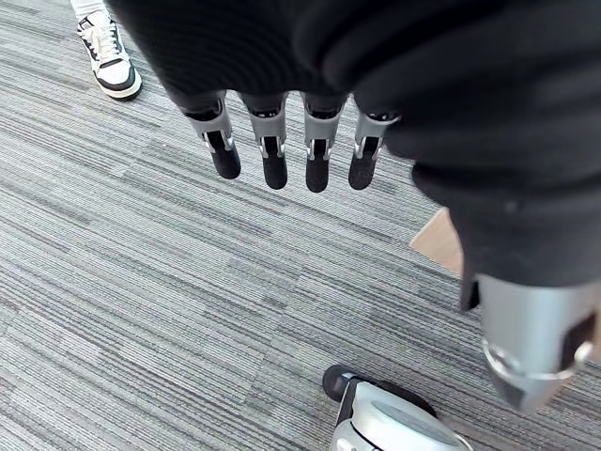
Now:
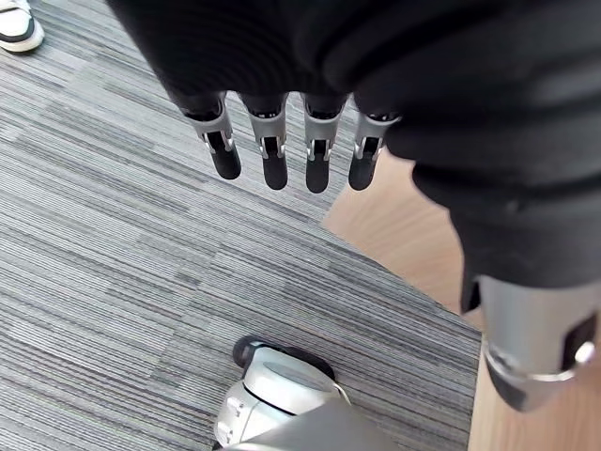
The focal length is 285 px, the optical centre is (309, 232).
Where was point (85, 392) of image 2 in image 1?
[185, 414]
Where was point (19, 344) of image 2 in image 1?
[128, 363]
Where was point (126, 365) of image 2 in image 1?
[221, 389]
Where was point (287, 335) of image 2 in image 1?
[379, 367]
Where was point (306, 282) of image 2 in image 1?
[394, 308]
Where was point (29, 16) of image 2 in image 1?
[129, 65]
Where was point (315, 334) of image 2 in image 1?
[409, 367]
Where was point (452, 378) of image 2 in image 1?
[580, 427]
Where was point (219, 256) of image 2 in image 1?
[302, 279]
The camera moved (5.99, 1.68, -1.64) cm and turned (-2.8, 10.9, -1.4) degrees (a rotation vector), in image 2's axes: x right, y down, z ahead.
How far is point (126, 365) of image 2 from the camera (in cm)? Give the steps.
Same point in image 1: (221, 389)
Lens distortion: small
With the camera's turn undone = (221, 389) rotated by (2.8, -10.9, 1.4) degrees = (156, 380)
Disparity in x = 156 - 126 = 30 px
Pixels from centre = 156 - 309 = -153 px
Depth = (focal length * move right - pixels from centre * move ahead) / disparity = (285 * 5.99 - (-153) * (-1.64)) / 30 = (1707.15 - 250.92) / 30 = 1456.23 / 30 = 48.5 cm
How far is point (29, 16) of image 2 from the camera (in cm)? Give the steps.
Same point in image 1: (129, 65)
Lens distortion: too large to triangulate
Depth by eye: about 63.6 cm
